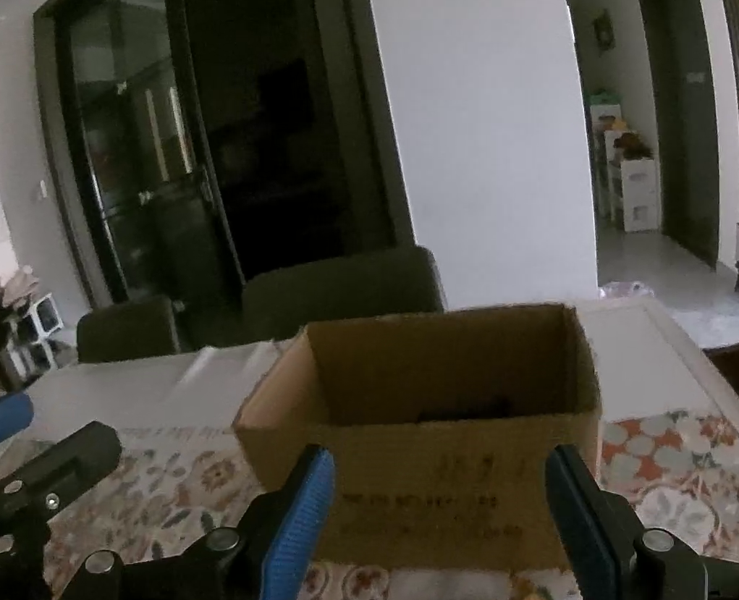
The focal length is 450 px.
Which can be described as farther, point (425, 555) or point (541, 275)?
point (541, 275)

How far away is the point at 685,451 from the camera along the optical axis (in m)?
0.314

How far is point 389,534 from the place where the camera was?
280mm

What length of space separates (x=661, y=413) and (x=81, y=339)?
1.186 meters

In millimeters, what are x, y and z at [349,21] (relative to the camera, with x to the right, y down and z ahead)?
(-103, -938, 1297)

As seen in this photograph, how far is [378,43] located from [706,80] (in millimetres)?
2112

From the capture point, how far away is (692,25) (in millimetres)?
1807

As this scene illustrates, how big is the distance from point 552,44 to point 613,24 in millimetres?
2733

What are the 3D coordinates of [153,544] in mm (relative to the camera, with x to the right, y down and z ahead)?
(-236, 244, 375)

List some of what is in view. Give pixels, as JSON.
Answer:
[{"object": "open cardboard box", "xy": [433, 413]}]

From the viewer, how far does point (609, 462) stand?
338 millimetres

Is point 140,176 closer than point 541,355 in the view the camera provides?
No

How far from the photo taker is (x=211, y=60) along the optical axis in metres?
1.468

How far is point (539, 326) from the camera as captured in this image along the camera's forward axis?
1.097 feet

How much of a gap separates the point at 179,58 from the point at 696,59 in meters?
2.795

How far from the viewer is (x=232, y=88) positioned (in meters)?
1.511

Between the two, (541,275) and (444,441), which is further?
(541,275)

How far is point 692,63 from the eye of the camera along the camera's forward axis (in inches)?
77.76
